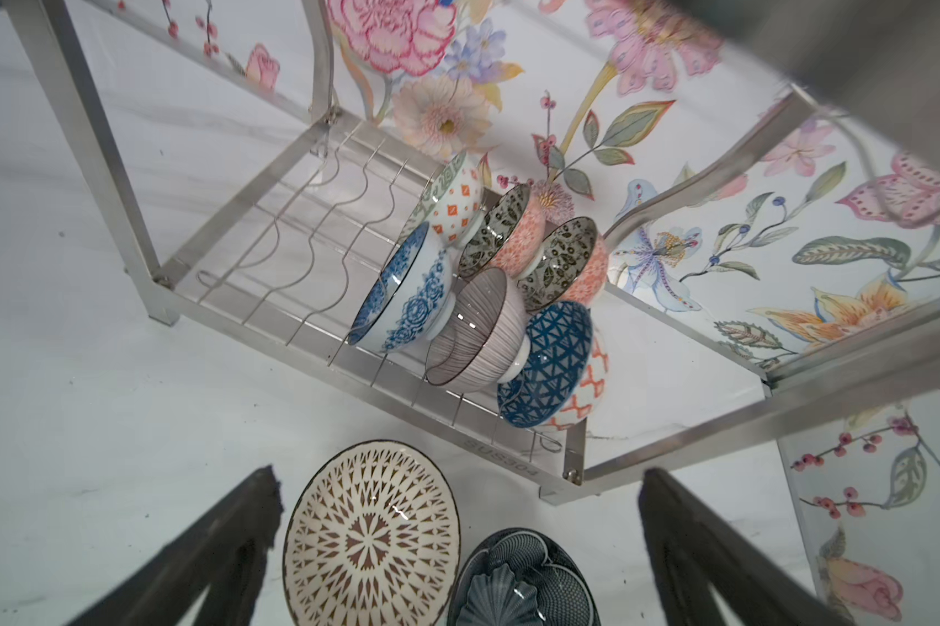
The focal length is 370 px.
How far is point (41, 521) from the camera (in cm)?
23.3
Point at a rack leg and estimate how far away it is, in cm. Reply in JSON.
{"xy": [74, 84], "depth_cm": 16.7}
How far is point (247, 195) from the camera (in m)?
0.347
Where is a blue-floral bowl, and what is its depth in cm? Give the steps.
Location: (405, 310)
Opposite edges: (380, 353), (444, 246)
Size in the image = sqrt((444 - 380)^2 + (353 - 246)^2) = 125 px
True size: about 9.3 cm
Depth = focal length * true size / size in the image = 370 * 9.3 / 125 = 27.5 cm
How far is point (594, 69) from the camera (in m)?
0.424
